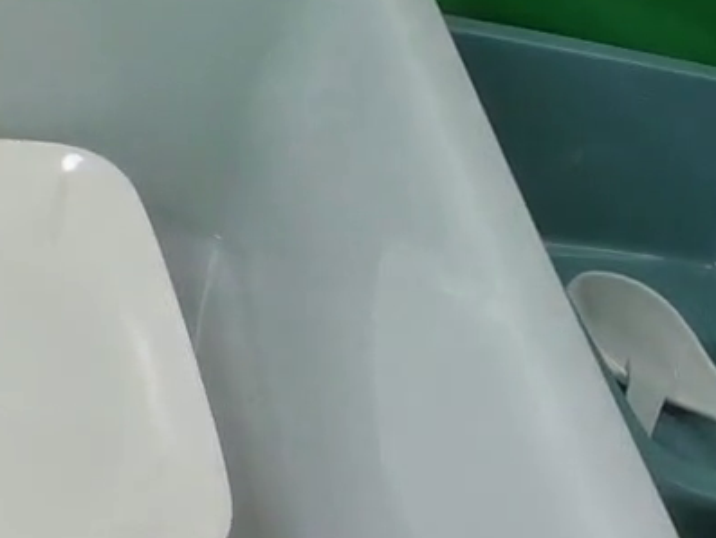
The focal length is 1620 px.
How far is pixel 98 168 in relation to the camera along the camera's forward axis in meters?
0.615

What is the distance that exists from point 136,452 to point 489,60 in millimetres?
257

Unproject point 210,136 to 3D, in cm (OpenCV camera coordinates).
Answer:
(-5.7, -5.1, 64.1)

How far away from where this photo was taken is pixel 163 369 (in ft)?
1.798

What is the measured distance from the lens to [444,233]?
1.511 ft

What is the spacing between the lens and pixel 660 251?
0.769 metres

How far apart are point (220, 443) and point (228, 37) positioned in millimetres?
175

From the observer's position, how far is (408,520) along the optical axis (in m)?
0.446

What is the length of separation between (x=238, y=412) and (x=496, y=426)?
7.23 inches

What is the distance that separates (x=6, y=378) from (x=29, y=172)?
0.339 feet

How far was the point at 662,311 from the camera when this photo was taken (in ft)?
2.253

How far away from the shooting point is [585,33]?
2.374ft

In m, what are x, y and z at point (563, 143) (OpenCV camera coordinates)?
(0.092, -0.056, 0.725)

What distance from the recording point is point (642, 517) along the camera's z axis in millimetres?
360

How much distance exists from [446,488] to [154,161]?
257 mm

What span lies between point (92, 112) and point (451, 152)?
0.654 ft

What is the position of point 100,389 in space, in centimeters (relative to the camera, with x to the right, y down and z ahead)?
(-8.4, 3.9, 54.8)

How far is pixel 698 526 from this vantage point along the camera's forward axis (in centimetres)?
48.3
